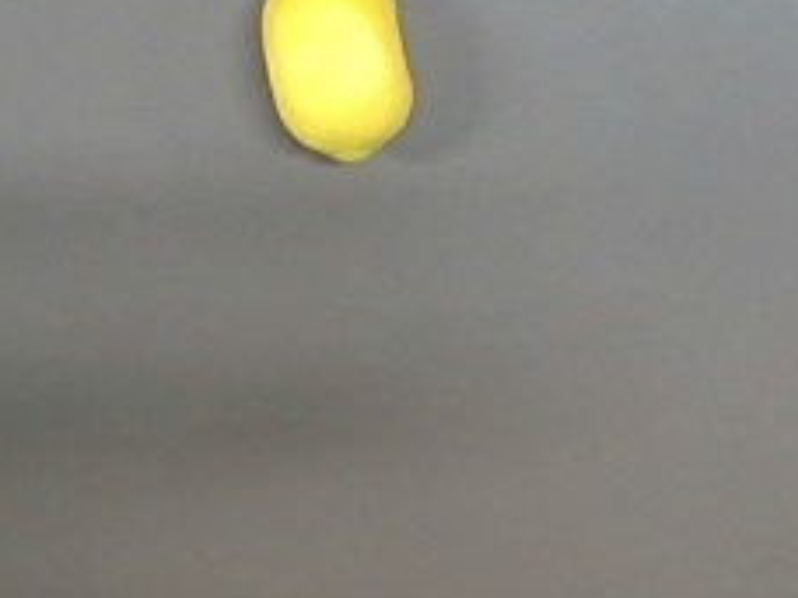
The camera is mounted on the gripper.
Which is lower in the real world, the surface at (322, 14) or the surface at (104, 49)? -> The surface at (104, 49).
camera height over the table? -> 60 cm.
